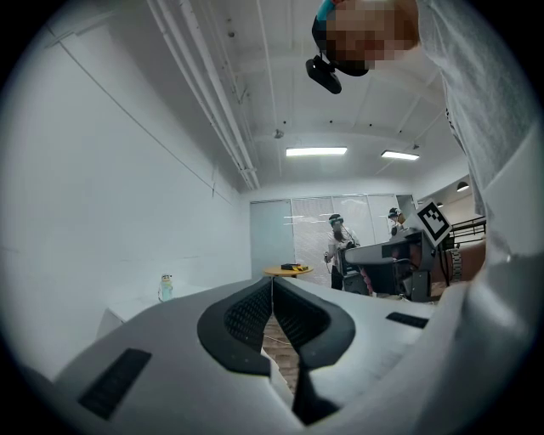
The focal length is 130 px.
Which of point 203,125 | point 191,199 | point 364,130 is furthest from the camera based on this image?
point 364,130

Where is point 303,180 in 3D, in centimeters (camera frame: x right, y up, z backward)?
(90.7, 98.4, -341.2)

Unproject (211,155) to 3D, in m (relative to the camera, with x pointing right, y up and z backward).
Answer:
(-1.064, 1.089, -2.039)

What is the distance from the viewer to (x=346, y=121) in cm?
236.0

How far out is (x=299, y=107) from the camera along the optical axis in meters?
2.140

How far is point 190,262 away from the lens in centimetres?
134.4

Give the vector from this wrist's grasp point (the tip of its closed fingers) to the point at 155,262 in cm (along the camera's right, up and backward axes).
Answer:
(-102.7, -36.1, -75.3)

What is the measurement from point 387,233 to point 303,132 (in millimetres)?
3467

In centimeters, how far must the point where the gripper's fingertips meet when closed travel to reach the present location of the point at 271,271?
234.0

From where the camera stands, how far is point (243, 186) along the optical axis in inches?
139.21

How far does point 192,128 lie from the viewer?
4.778 ft

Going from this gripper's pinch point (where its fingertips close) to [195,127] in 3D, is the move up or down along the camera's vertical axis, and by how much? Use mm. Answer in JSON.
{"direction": "up", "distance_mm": 1364}

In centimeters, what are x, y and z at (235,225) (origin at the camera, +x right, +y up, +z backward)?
(-82.9, -22.0, -288.7)

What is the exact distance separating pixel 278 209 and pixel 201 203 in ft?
6.477

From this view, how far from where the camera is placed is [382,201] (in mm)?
3053

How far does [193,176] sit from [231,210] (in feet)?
4.318

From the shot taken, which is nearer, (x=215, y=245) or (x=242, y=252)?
(x=215, y=245)

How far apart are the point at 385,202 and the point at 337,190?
1.580 metres

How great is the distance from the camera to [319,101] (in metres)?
1.971

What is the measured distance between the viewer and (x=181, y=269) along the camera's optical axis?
1.174 m

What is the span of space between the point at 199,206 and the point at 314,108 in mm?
2899

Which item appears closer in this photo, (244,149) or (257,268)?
(244,149)

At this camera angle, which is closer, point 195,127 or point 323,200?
point 195,127

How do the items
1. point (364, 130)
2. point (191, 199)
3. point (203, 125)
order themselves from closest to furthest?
1. point (191, 199)
2. point (203, 125)
3. point (364, 130)

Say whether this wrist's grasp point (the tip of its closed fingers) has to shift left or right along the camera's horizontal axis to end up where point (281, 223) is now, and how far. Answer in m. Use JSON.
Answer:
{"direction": "right", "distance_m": 0.263}

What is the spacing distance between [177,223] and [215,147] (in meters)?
1.709

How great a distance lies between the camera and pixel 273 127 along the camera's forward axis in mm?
2643
